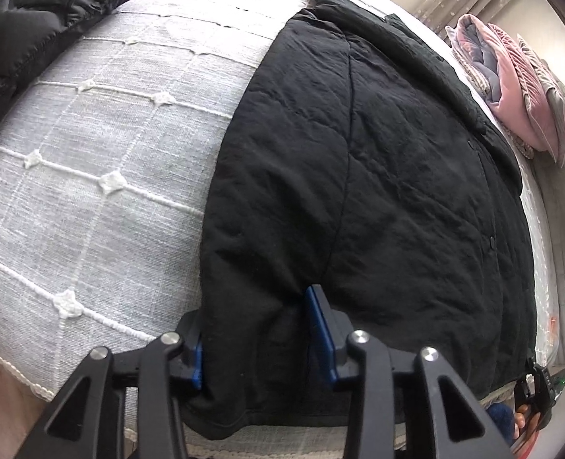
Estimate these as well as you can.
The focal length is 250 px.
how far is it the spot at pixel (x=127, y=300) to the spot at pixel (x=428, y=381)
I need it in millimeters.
About 128 mm.
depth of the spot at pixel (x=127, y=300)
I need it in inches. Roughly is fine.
Estimated at 4 in.
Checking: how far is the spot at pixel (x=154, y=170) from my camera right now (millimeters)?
I'd estimate 120 mm.
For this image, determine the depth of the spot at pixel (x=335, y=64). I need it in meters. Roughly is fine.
Roughly 0.19 m from the viewpoint.
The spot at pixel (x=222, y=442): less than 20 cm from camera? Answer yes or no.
Yes.
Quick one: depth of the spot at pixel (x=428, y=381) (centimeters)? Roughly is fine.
Approximately 6 cm.
